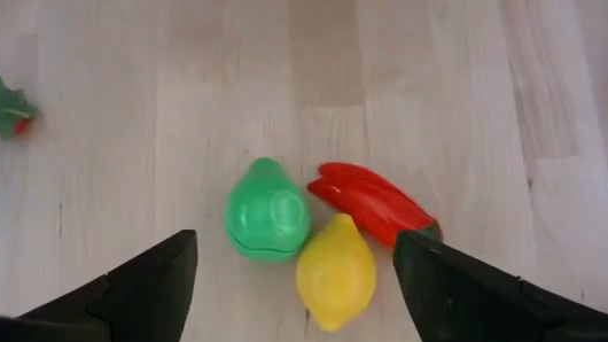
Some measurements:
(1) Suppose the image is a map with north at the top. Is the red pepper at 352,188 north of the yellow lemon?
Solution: Yes
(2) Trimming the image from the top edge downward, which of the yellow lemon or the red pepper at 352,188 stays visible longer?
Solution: The yellow lemon
